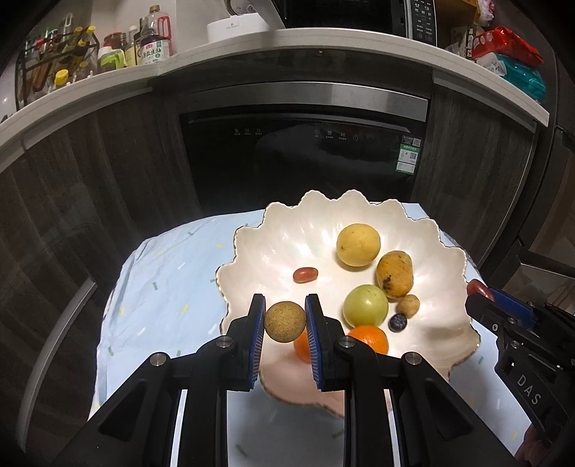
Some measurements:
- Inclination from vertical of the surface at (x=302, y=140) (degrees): 2 degrees
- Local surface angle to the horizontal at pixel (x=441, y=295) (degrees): 52 degrees
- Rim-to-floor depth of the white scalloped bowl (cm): 6.0 cm
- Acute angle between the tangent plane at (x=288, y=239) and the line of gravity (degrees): 45 degrees
